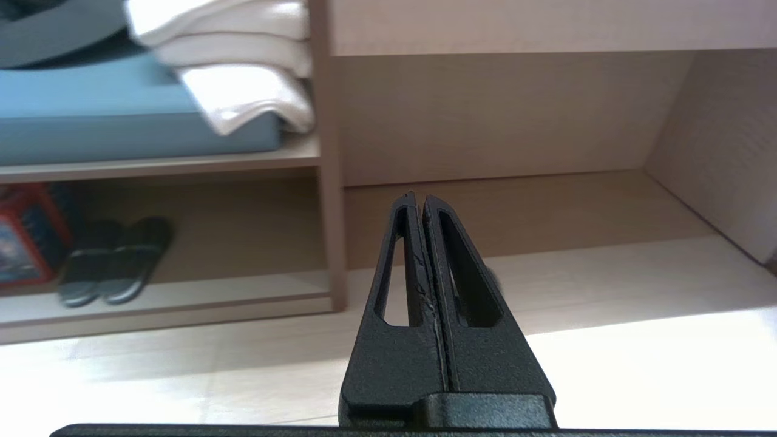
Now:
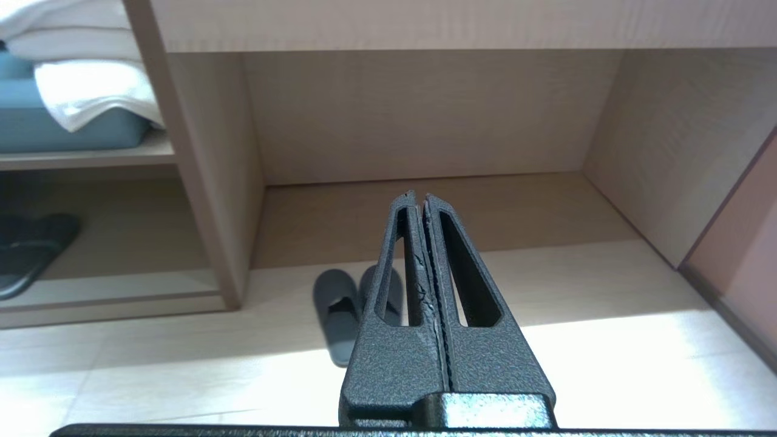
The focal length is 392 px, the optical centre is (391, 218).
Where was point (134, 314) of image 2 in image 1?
[243, 317]
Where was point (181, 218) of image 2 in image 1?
[271, 220]
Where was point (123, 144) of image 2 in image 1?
[266, 147]
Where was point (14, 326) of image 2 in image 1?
[127, 330]
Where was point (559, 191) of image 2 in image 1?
[626, 189]
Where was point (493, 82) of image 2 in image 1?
[569, 83]
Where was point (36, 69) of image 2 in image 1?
[183, 74]
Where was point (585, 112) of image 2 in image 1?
[653, 112]
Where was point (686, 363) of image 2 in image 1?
out of view
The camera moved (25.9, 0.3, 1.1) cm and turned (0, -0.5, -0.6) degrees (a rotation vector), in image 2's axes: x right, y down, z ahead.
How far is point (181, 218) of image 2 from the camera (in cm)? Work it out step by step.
Same point in image 1: (271, 220)
Lens distortion: small
Without the rotation = (271, 220) rotated by (0, 0.5, 0.6) degrees = (275, 219)
Disparity in x = 275 - 181 = 94 px
Pixels from centre = 275 - 391 = -116 px
Depth = (focal length × move right - pixels from centre × move ahead) / disparity = (392 × 25.9 - (-116) × 1.1) / 94 = (10152.8 - (-127.6)) / 94 = 10280.4 / 94 = 109.4 cm
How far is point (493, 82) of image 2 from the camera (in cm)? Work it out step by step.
Same point in image 1: (569, 83)
Lens distortion: small
Without the rotation = (569, 83) rotated by (0, 0.5, 0.6) degrees = (575, 84)
Disparity in x = 575 - 493 = 82 px
Pixels from centre = 575 - 391 = 184 px
Depth = (focal length × move right - pixels from centre × move ahead) / disparity = (392 × 25.9 - 184 × 1.1) / 82 = (10152.8 - 202.4) / 82 = 9950.4 / 82 = 121.3 cm
